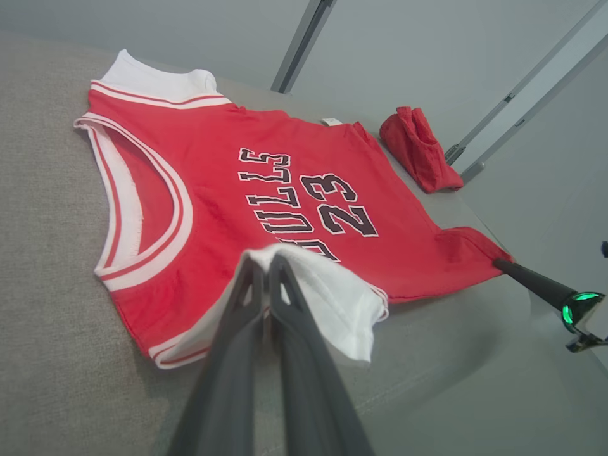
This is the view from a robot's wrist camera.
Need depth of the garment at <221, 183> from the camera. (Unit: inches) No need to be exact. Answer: I'd say 11 in.
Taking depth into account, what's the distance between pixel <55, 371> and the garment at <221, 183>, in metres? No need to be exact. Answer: Roughly 0.19 m in a straight line.
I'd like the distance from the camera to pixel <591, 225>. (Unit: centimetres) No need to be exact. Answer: Somewhere near 107 cm.
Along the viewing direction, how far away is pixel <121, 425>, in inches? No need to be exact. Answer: Looks like 6 in.
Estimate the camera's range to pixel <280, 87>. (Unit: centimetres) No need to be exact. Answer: It's roughly 87 cm from the lens.
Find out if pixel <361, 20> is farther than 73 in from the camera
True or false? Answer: False.
